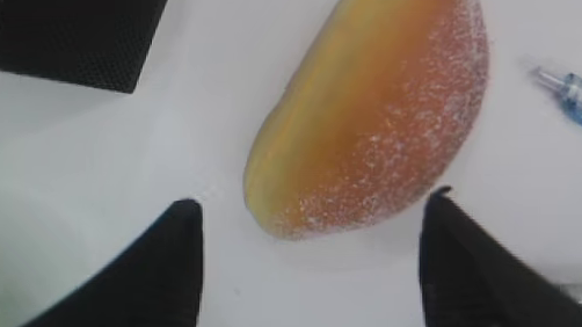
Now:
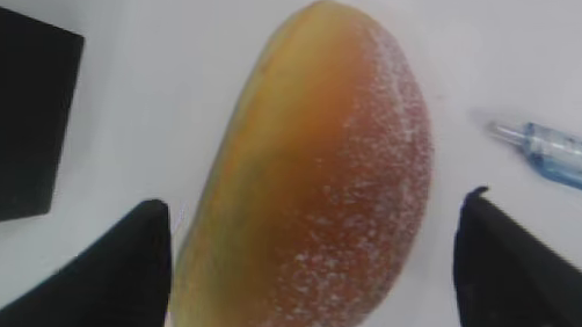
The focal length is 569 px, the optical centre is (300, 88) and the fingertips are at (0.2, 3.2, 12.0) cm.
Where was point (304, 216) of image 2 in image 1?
[382, 106]
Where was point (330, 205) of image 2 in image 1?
[405, 100]
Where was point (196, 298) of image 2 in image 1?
[273, 164]
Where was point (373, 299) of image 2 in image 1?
[424, 183]
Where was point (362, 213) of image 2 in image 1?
[432, 110]
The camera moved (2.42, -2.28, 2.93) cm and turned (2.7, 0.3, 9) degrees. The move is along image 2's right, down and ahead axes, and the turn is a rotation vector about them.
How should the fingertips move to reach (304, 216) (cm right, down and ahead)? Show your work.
Match in image 1: (382, 106)
Lens distortion: small
With the camera's turn undone = (382, 106) rotated by (-2.7, -0.3, -9) degrees = (383, 120)
Disparity in y = 120 - 216 = -96 px
Pixels from centre = 120 - 88 = 32 px
Depth = (focal length × move down - pixels from centre × move ahead) / disparity = (569 × (-2.28) - 32 × 2.93) / (-96) = (-1297.32 - 93.76) / (-96) = -1391.08 / (-96) = 14.5 cm
Right of the camera = (x - centre x) × depth / focal length = (304 - 300) × 14.5 / 569 = 0.1 cm
Down from the camera = (y - centre y) × depth / focal length = (216 - 88) × 14.5 / 569 = 3.3 cm
Offset = (right, down, depth) - fingertips = (0.1, 3.3, 14.5) - (0.2, 3.2, 12.0) = (-0.1, 0.1, 2.5) cm
Is that point where the fingertips would close? no
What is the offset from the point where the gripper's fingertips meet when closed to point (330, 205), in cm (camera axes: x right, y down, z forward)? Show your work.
Match in image 1: (405, 100)
Lens distortion: small
With the camera's turn undone = (405, 100) rotated by (-2.7, -0.3, -9) degrees = (405, 110)
Disparity in y = 110 - 205 = -95 px
Pixels from centre = 110 - 88 = 22 px
Depth = (focal length × move down - pixels from centre × move ahead) / disparity = (569 × (-2.28) - 22 × 2.93) / (-95) = (-1297.32 - 64.46) / (-95) = -1361.78 / (-95) = 14.3 cm
Right of the camera = (x - centre x) × depth / focal length = (330 - 300) × 14.3 / 569 = 0.8 cm
Down from the camera = (y - centre y) × depth / focal length = (205 - 88) × 14.3 / 569 = 2.9 cm
Offset = (right, down, depth) - fingertips = (0.8, 2.9, 14.3) - (0.2, 3.2, 12.0) = (0.6, -0.3, 2.3) cm
Is that point where the fingertips would close? no
